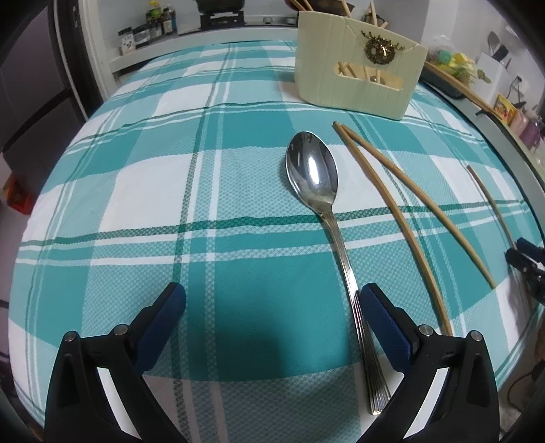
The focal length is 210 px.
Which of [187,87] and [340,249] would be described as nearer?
[340,249]

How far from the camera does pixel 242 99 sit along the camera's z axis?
0.230 meters

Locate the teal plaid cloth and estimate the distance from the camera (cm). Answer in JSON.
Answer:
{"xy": [136, 190], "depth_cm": 15.0}

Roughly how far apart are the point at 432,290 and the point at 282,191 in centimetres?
13.1

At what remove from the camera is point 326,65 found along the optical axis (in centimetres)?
17.9

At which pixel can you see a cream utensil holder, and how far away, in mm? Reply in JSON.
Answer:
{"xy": [358, 75], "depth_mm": 186}

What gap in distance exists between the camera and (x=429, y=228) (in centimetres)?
13.8

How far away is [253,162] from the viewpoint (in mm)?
166

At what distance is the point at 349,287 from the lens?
0.374ft

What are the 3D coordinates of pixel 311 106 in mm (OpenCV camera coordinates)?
(50, -146, 226)

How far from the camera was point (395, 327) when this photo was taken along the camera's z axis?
0.224 ft

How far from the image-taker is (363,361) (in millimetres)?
90

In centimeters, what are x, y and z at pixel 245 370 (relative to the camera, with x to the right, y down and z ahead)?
(-1.3, 7.4, 8.9)

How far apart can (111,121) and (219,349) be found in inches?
13.15

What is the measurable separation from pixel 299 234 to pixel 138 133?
0.220 m

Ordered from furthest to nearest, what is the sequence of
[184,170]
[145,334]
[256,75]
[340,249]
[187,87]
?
[256,75] → [187,87] → [184,170] → [340,249] → [145,334]

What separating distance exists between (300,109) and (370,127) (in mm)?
86

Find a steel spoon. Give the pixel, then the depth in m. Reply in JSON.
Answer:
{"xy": [314, 177], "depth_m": 0.141}

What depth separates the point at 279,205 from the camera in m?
0.144

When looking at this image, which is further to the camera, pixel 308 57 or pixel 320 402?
pixel 308 57
